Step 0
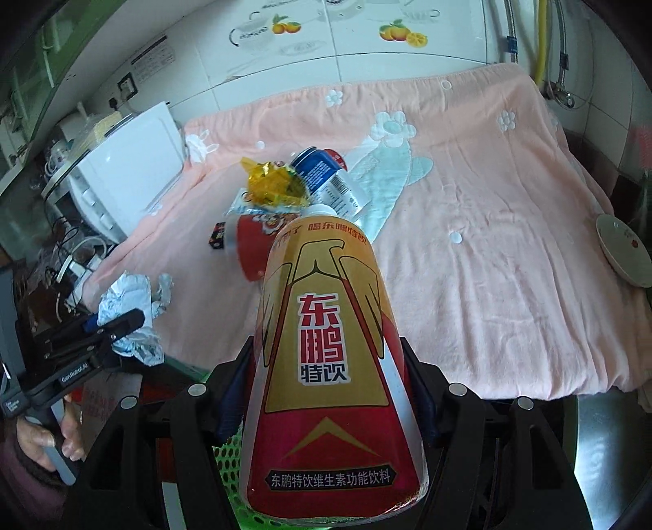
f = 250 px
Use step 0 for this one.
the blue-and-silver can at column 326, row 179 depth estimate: 30 cm
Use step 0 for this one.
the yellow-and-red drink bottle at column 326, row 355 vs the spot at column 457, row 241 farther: the spot at column 457, row 241
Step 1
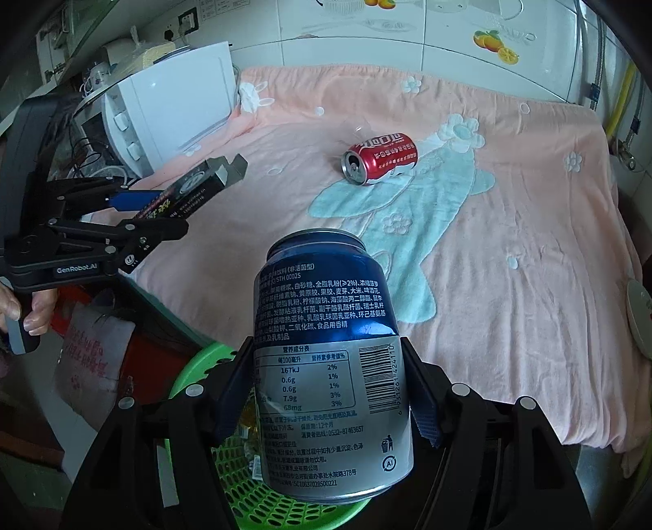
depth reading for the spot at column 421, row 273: 26 cm
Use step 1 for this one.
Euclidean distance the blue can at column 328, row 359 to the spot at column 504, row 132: 53 cm
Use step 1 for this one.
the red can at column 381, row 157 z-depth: 31 cm
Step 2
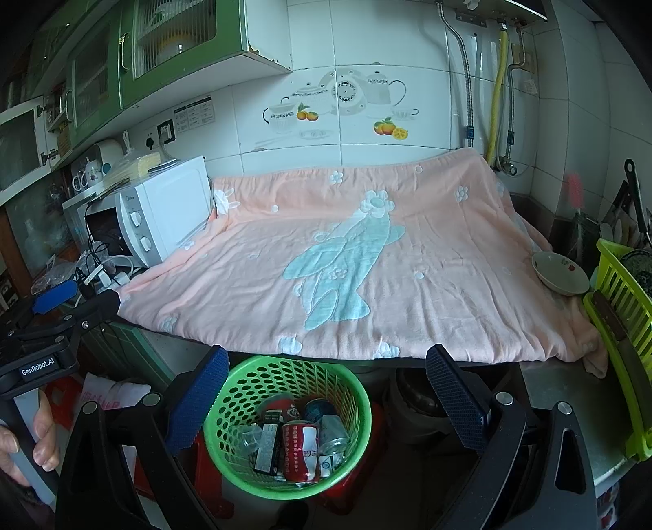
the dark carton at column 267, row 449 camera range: 36 cm
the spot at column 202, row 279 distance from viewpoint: 52 cm
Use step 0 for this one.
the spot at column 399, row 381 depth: 8 cm
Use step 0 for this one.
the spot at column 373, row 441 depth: 6 cm
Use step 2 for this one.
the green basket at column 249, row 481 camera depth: 26 cm
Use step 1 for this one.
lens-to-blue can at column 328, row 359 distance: 8 cm
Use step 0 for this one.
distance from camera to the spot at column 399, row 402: 8 cm
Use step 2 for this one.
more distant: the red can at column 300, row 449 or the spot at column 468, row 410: the red can at column 300, row 449
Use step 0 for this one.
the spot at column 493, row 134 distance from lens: 36 cm
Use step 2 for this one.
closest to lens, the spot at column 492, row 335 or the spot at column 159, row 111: the spot at column 492, row 335
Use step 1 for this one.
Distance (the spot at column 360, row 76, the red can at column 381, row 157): 27 cm
